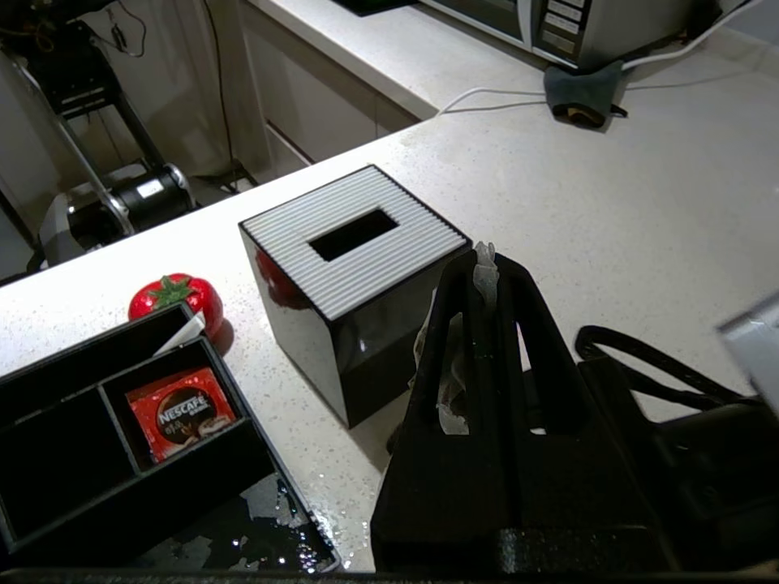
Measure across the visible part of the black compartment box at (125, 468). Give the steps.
Actual size ~ 16.1 cm
Endpoints: (73, 347), (158, 543)
Apparent size = sqrt((158 - 73)**2 + (543 - 347)**2) = 214 px
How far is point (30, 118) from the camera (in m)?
1.478
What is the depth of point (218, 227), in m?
0.628
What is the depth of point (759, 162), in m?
0.763
